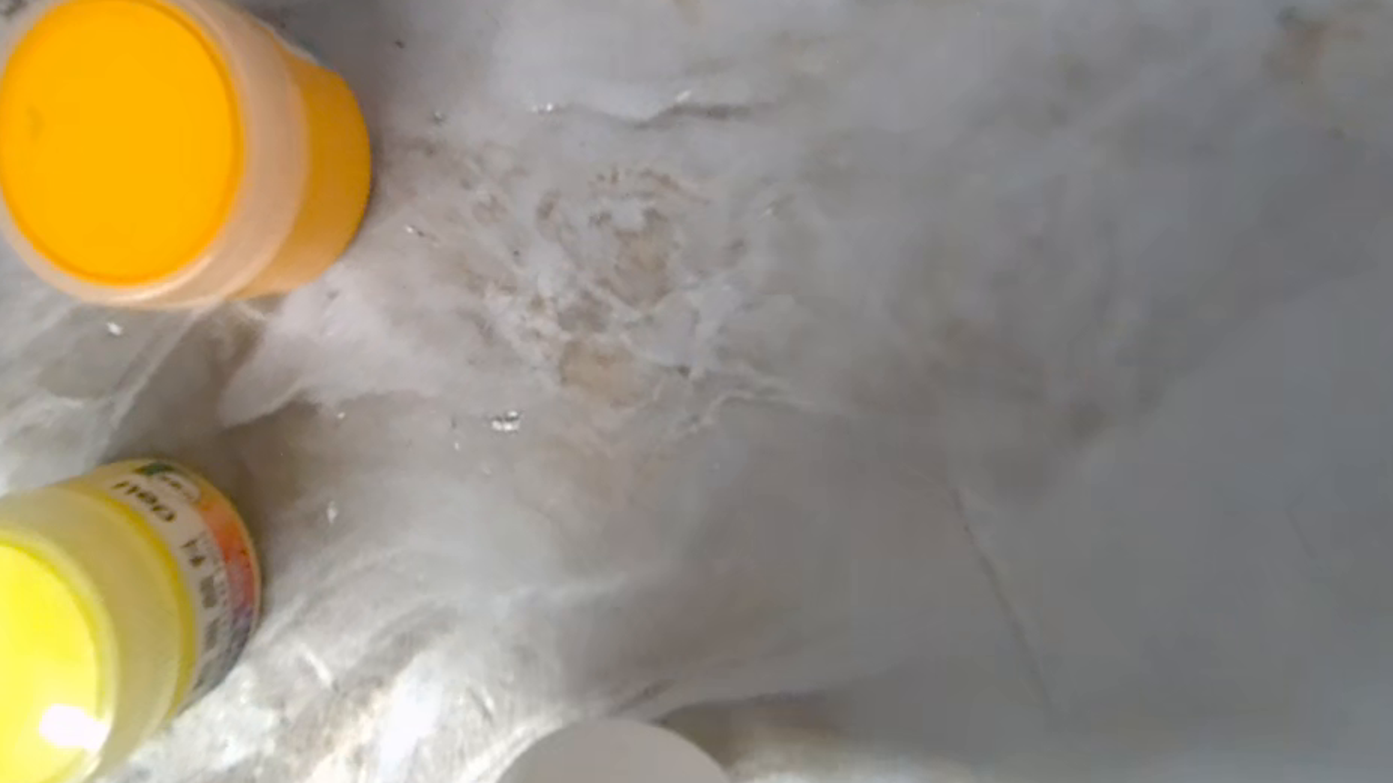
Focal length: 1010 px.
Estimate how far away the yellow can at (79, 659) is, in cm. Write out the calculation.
Actual size ≈ 3.1 cm
Edge pixels: (8, 496), (120, 752)
Apparent size = √((120 - 8)² + (752 - 496)²) = 279 px
Distance = focal length × actual size / apparent size = 1010 × 3.1 / 279 = 11.2 cm
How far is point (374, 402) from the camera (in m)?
0.141
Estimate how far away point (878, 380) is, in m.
0.130
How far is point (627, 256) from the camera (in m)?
0.134
